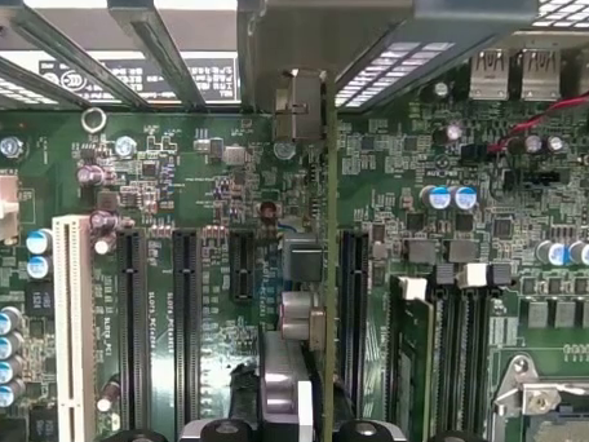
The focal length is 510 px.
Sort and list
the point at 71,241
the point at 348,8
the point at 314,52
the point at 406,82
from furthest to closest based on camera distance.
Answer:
the point at 71,241 > the point at 406,82 > the point at 314,52 > the point at 348,8

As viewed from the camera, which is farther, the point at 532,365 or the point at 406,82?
the point at 532,365

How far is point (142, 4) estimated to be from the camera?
0.08 m

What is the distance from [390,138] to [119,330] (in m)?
0.12

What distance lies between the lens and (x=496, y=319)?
200 millimetres

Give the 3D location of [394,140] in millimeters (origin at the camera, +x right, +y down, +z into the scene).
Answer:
(37, -30, 192)

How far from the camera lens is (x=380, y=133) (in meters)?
0.19

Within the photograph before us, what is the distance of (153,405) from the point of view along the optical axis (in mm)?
189

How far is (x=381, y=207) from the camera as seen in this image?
0.19 m

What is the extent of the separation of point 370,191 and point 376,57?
0.289 feet

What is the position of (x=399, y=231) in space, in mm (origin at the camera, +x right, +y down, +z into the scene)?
(39, 4, 194)

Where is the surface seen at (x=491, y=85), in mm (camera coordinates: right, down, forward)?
(66, -46, 177)

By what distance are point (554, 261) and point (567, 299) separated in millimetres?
20

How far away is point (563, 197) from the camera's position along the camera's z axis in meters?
0.20

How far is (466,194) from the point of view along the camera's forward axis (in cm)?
18.7

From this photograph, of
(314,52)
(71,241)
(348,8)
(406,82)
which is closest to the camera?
(348,8)

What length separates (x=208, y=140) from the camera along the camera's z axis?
0.18 metres

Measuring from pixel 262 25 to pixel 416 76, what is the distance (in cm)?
5.0

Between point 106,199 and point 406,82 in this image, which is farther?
point 106,199

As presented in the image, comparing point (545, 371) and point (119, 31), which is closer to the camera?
point (119, 31)

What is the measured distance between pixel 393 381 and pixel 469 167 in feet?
0.28

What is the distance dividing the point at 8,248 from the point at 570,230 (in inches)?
8.32

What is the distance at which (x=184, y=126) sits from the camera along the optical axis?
7.24 inches
